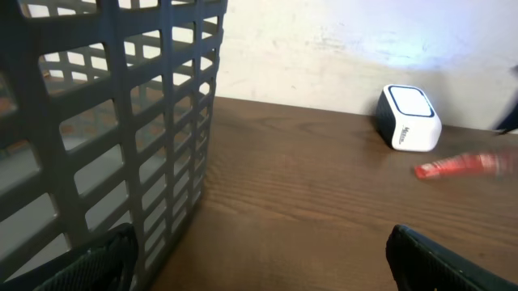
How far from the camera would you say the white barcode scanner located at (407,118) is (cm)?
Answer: Around 45.4 centimetres.
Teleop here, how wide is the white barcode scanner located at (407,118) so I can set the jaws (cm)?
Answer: Around 11.5 centimetres.
